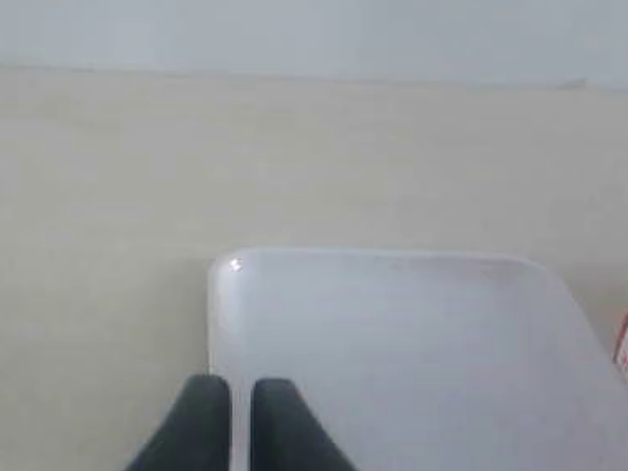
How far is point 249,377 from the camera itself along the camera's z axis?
37.7cm

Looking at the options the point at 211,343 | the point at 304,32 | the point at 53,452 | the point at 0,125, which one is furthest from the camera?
the point at 304,32

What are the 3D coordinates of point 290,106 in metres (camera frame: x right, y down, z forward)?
(-0.018, -0.102, 0.643)

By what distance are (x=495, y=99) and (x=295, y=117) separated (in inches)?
6.98

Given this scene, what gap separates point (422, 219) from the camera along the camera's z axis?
517 millimetres

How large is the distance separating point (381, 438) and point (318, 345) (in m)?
0.064

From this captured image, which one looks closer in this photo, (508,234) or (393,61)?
(508,234)

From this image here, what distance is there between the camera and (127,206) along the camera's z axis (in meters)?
0.495

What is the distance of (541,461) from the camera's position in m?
0.356

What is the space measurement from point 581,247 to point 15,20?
452 millimetres

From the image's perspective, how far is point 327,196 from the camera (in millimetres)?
529

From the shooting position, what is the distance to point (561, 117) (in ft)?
2.207

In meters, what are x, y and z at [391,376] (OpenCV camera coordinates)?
(0.037, 0.067, 0.389)

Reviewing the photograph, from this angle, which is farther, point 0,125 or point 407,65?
point 407,65

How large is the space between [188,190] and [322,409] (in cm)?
20.5

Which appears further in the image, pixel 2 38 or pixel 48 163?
pixel 2 38

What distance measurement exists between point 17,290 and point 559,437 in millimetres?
274

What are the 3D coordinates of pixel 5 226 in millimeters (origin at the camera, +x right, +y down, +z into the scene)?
(-179, -5, 462)

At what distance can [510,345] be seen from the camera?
0.419 metres

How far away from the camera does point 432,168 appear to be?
1.890 ft

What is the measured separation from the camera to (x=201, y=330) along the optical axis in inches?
15.91

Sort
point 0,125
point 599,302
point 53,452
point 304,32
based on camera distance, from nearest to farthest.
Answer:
point 53,452 → point 599,302 → point 0,125 → point 304,32

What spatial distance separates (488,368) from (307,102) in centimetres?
31.5
